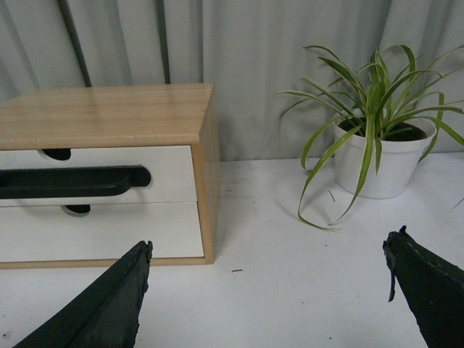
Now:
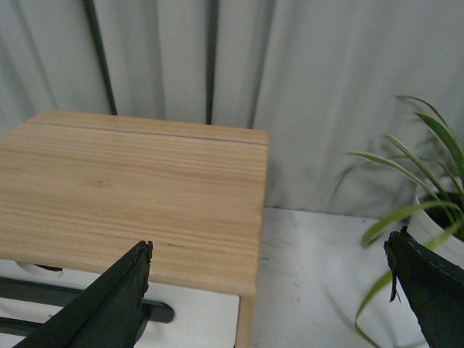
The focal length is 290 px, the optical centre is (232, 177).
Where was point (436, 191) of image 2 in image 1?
[351, 117]
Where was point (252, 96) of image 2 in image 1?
[198, 60]
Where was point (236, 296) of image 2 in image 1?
[188, 146]
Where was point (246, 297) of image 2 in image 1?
[194, 145]
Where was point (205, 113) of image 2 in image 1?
[164, 79]
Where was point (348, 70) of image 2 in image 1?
[265, 31]
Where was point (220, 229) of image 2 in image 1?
[176, 119]
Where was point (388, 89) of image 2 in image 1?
[297, 42]
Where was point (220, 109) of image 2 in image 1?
[175, 74]
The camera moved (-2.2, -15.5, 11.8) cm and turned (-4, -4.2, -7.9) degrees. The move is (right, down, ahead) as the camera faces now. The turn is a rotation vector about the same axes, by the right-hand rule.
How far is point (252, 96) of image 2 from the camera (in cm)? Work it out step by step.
In image 1: (198, 60)
Lens distortion: small
Corrected for the turn = (198, 60) rotated by (4, 4.2, 7.9) degrees = (237, 34)
Parallax in y = 34 − 96 = -62 px
Pixels from centre = 34 − 177 = -143 px
Depth = (focal length × move down − pixels from centre × move ahead) ÷ parallax = (290 × (-15.5) − (-143) × 11.8) ÷ (-62) = (-4495 − (-1687.4)) ÷ (-62) = -2807.6 ÷ (-62) = 45.3 cm
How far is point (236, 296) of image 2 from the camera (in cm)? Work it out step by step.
In image 1: (188, 146)
Lens distortion: small
Corrected for the turn = (188, 146) rotated by (4, 4.2, 7.9) degrees = (215, 121)
Parallax in y = 121 − 296 = -175 px
Pixels from centre = 121 − 177 = -56 px
Depth = (focal length × move down − pixels from centre × move ahead) ÷ parallax = (290 × (-15.5) − (-56) × 11.8) ÷ (-175) = (-4495 − (-660.8)) ÷ (-175) = -3834.2 ÷ (-175) = 21.9 cm
